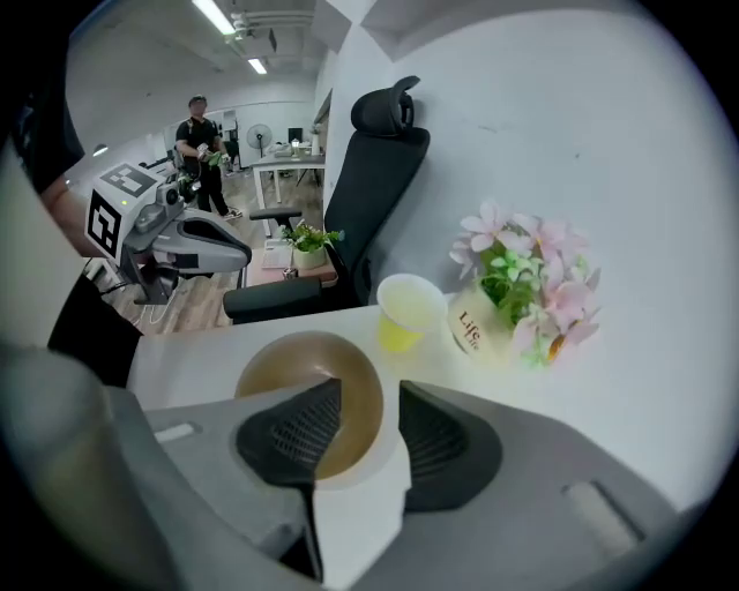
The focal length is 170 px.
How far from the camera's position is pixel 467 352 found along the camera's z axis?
22.0 cm

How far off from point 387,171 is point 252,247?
173.0 centimetres

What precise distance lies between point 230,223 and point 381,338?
8.920ft

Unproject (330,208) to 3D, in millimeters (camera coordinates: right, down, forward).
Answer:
(-180, -385, 719)

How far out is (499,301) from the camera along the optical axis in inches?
6.83

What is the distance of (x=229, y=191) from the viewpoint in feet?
8.951

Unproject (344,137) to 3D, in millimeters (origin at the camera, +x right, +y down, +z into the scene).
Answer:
(-120, -707, 624)

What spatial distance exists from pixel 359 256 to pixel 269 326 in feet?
1.168

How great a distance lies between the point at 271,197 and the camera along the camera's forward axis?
2.576 m

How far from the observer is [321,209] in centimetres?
239.7

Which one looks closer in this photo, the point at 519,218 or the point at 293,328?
the point at 519,218

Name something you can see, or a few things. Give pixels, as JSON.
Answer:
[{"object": "bowl", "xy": [304, 371]}]

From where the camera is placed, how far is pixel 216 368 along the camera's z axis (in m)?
0.156

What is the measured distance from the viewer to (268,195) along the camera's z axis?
2639mm

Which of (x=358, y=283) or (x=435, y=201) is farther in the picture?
(x=358, y=283)

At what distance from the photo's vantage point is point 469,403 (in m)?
0.070

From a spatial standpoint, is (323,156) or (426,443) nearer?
(426,443)

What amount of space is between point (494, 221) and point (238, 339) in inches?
13.25
